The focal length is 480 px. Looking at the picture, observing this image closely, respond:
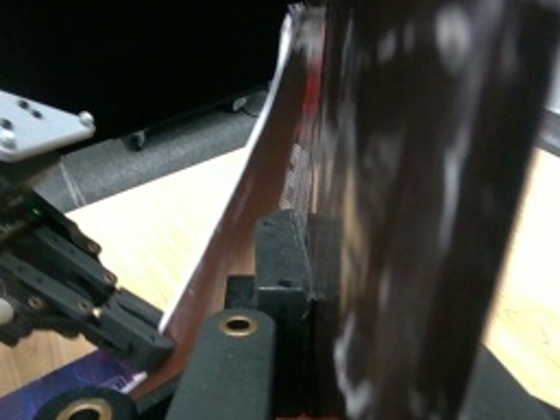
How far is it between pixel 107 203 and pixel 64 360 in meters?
0.17

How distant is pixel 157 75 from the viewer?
1403 mm

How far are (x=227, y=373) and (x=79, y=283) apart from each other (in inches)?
8.12

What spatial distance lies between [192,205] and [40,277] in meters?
0.21

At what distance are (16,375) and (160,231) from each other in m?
0.15

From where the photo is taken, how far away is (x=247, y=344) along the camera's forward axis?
6.7cm

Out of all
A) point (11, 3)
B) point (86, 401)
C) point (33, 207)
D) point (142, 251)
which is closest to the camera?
point (86, 401)

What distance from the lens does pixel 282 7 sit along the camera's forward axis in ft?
4.92

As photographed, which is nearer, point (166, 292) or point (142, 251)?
point (166, 292)

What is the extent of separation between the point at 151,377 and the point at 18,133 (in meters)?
0.13

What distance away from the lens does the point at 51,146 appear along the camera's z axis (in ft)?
0.67

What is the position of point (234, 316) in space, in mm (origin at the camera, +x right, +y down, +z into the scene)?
(-7, 17, 73)

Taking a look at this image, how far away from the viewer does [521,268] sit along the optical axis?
349 mm

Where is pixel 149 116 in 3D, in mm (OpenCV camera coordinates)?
(-411, -293, 1476)

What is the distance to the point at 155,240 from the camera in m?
0.39

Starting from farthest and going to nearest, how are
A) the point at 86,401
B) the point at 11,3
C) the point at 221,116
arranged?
1. the point at 221,116
2. the point at 11,3
3. the point at 86,401

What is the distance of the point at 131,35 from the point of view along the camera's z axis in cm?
128.1

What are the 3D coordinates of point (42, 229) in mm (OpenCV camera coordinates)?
(-123, 10, 240)

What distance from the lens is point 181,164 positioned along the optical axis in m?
1.52

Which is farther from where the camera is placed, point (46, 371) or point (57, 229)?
point (46, 371)

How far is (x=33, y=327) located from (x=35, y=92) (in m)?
1.20

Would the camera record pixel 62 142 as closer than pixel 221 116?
Yes

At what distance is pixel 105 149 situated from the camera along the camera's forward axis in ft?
5.29
